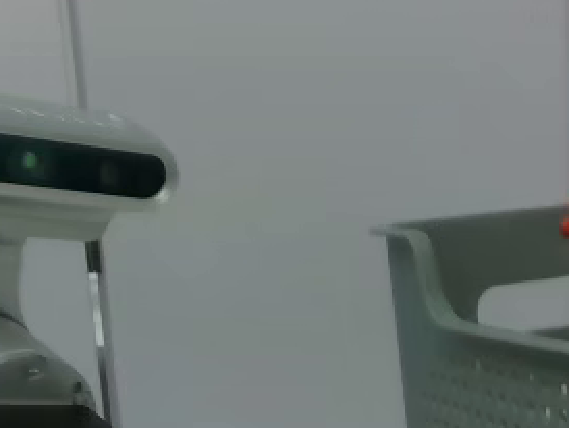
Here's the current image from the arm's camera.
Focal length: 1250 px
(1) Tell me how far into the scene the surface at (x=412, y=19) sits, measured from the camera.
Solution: 86 cm
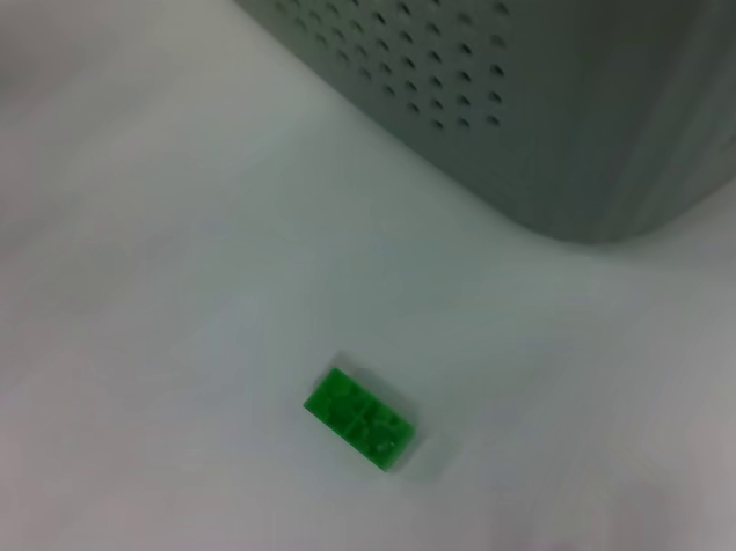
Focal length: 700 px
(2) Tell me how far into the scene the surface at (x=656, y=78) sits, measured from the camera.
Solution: 15 cm
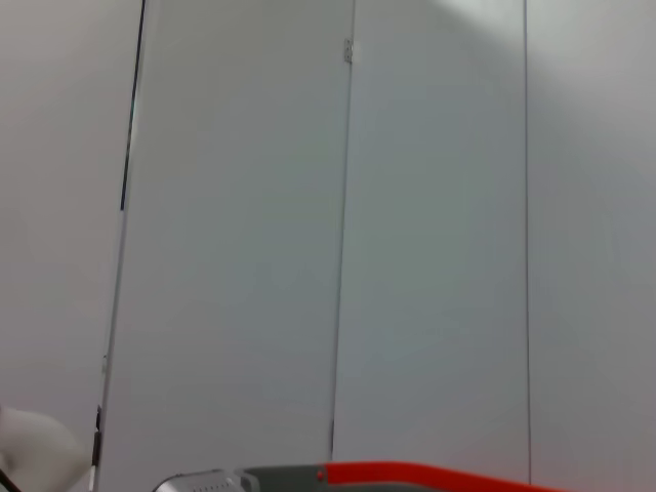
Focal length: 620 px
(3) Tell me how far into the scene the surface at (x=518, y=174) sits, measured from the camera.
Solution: 79 cm
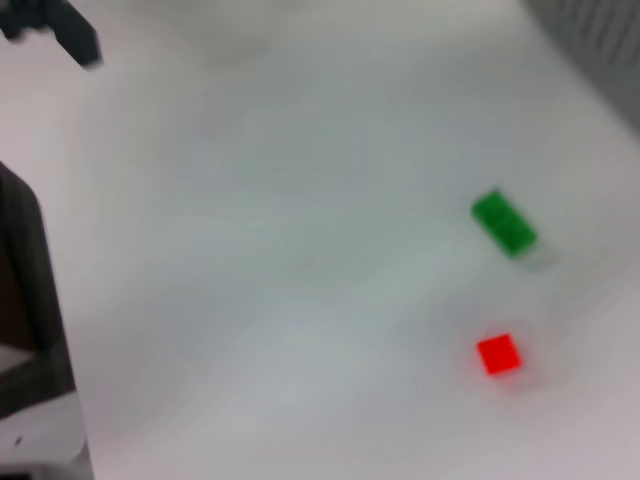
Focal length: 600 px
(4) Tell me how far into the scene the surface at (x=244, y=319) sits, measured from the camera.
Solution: 32 cm
